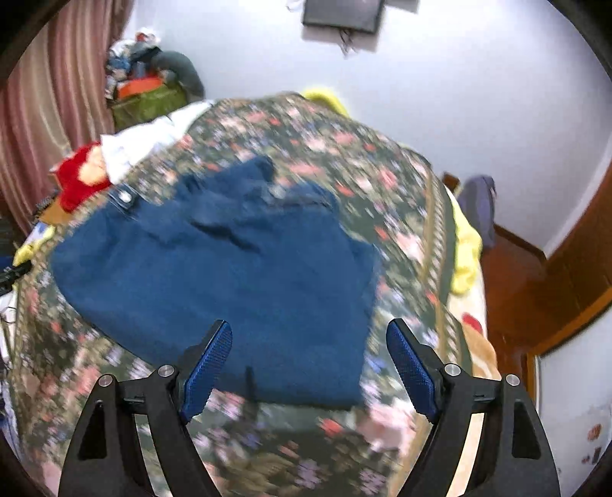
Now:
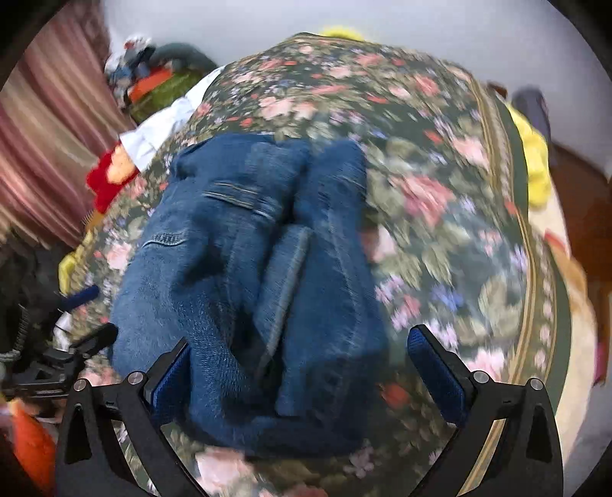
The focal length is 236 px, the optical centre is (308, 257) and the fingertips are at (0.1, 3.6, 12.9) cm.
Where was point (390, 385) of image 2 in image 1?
[326, 419]
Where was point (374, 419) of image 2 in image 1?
[316, 443]
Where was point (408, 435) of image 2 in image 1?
[341, 457]
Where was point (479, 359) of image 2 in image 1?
[395, 405]
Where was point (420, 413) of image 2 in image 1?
[349, 441]
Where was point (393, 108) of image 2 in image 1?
[355, 201]
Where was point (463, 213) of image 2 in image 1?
[393, 302]
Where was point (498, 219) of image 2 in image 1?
[419, 308]
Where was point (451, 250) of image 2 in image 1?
[379, 328]
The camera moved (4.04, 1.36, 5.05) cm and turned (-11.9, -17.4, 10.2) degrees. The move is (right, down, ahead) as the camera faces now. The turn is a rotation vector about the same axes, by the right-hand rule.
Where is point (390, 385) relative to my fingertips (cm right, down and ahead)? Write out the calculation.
Match in image 1: (326, 419)
Lens distortion: too large to triangulate
Depth by eye ≈ 13.6 cm
Right of the camera ≈ 5.6 cm
Down from the camera ≈ 8.6 cm
Offset = (right, down, depth) - fingertips = (5.6, 8.6, 13.6) - (0.1, 3.6, 12.9) = (5.5, 5.0, 0.7) cm
Is that point where the fingertips would close? no
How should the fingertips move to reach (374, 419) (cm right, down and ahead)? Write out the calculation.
Match in image 1: (316, 443)
Lens distortion: too large to triangulate
Depth by eye ≈ 12.6 cm
Right of the camera ≈ 4.4 cm
Down from the camera ≈ 10.8 cm
Offset = (right, down, depth) - fingertips = (4.4, 10.8, 12.6) - (0.1, 3.6, 12.9) = (4.3, 7.2, -0.3) cm
Is that point where the fingertips would close? no
